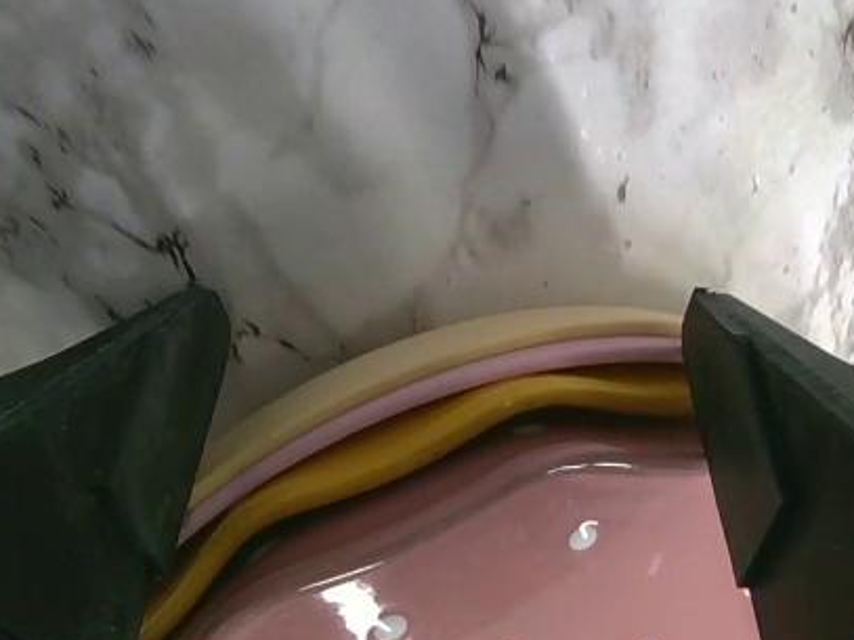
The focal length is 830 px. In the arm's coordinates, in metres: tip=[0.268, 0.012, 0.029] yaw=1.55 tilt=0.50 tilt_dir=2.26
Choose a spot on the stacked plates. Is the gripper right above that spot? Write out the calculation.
Stacked plates: at (481, 584)
Going straight down, the gripper lands at: (416, 255)
Offset right in the picture: about -0.001 m
Offset up in the picture: about -0.057 m
Picture right, in the arm's axes = (cos(yaw), sin(yaw)) = (cos(1.55), sin(1.55)) = (0.021, 1.000)
Picture up, in the arm's axes = (-sin(yaw), cos(yaw)) = (-1.000, 0.021)
Move = offset right * picture right + offset up * picture up = -0.001 * (0.021, 1.000) + (-0.057) * (-1.000, 0.021) = (0.057, -0.002) m
Goal = tip + move = (0.268, 0.012) + (0.057, -0.002) = (0.325, 0.010) m
Distance to move = sqrt(0.057^2 + (-0.002)^2) = 0.057 m
Lined up (within 0.02 m)? 0.057 >= 0.02, so no
